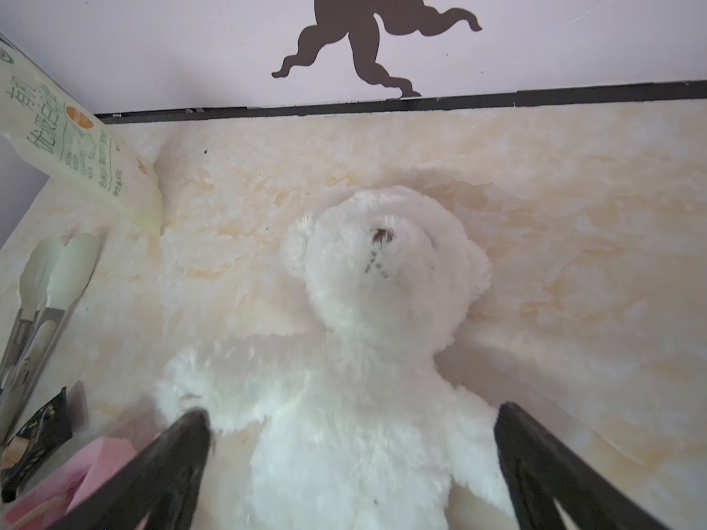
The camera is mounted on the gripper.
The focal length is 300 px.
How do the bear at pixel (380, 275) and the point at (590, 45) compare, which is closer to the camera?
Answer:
the bear at pixel (380, 275)
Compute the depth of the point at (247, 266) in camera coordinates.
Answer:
314 millimetres
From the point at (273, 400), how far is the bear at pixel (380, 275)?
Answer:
84 millimetres
